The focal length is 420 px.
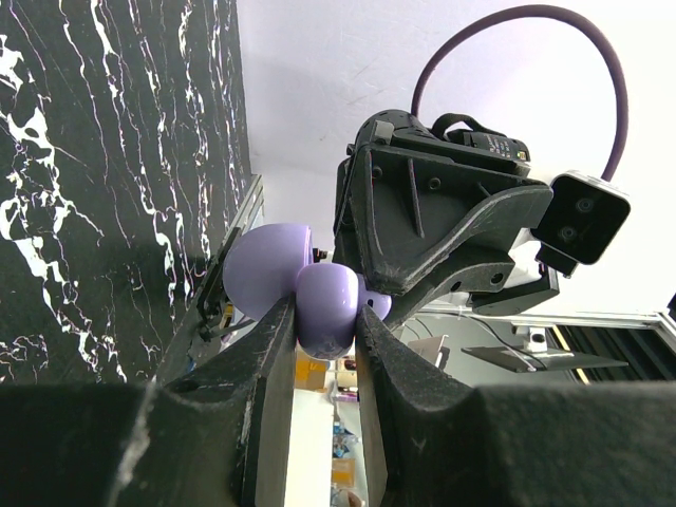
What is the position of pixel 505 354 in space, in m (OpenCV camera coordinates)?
(0.381, 0.213, 0.897)

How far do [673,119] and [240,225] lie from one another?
761mm

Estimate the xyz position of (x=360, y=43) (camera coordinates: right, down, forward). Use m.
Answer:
(0.049, -0.343, 0.663)

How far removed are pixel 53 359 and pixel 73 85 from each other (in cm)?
16.8

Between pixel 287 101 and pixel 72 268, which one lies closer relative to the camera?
pixel 72 268

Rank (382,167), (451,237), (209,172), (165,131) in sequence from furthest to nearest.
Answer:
(209,172)
(165,131)
(382,167)
(451,237)

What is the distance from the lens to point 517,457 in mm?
33

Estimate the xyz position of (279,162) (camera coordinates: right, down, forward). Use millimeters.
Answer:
(-97, -180, 792)

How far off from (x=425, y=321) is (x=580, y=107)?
1.968ft

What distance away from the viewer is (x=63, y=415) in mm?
34

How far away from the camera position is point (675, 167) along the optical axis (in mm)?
749

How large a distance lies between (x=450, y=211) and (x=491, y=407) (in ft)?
0.539

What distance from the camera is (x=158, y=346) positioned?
394 mm

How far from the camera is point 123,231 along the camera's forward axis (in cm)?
32.1

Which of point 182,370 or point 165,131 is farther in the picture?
point 182,370

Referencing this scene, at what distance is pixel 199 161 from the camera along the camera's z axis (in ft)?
1.579

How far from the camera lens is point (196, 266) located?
49.2cm

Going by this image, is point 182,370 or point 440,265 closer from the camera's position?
point 440,265

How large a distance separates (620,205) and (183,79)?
401 millimetres

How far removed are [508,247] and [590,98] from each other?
2.045ft

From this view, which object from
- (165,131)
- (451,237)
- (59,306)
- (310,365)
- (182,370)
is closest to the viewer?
(451,237)

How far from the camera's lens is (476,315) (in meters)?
0.900

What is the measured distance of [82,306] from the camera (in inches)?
10.75
